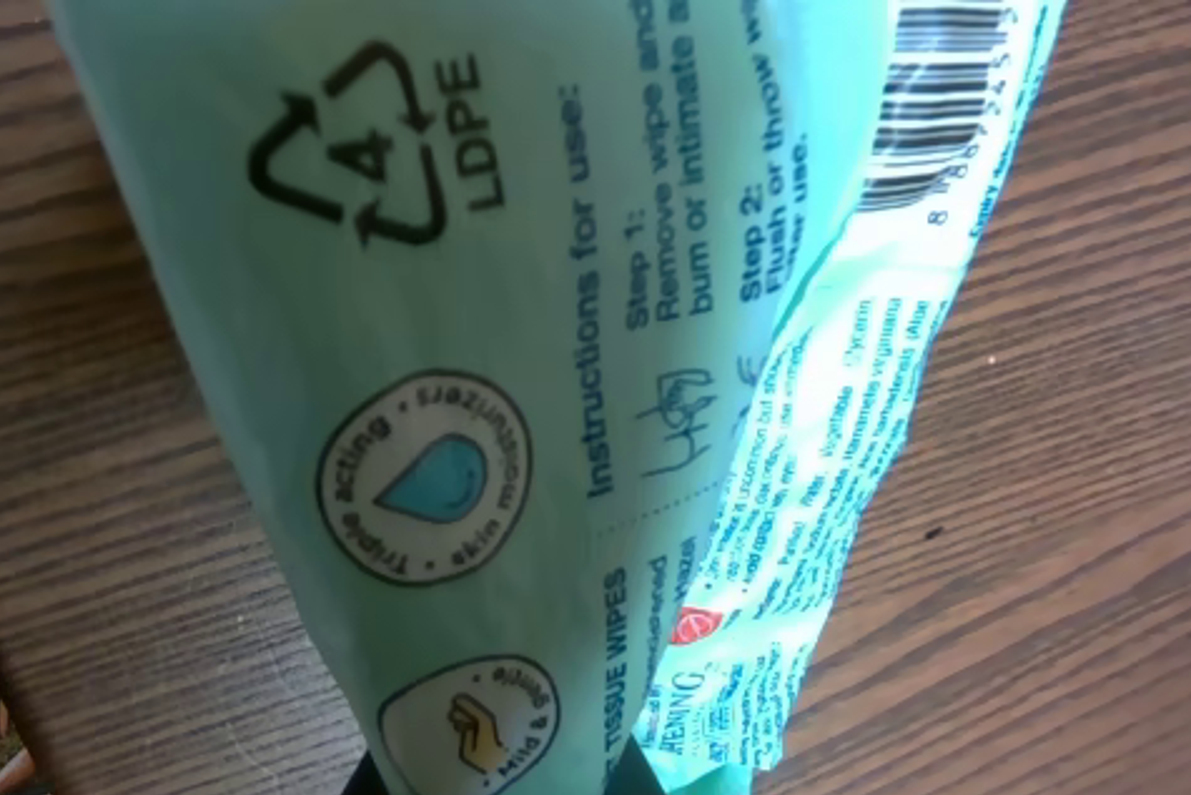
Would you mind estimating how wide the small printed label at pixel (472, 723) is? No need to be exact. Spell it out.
fourteen millimetres

